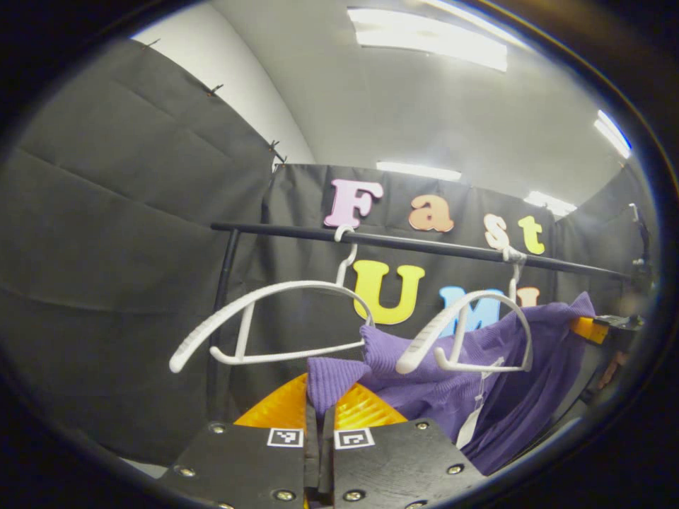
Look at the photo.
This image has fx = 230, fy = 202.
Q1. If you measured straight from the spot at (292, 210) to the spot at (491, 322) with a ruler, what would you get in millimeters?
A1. 1166 mm.

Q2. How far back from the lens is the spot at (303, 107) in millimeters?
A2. 1898 mm.

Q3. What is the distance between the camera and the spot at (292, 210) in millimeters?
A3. 1113 mm.

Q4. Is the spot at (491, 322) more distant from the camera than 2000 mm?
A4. No.

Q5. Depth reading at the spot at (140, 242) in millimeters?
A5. 492 mm.

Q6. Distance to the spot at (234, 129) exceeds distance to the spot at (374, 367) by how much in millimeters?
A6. 722 mm.

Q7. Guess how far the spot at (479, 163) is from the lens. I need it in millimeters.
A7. 2299 mm.

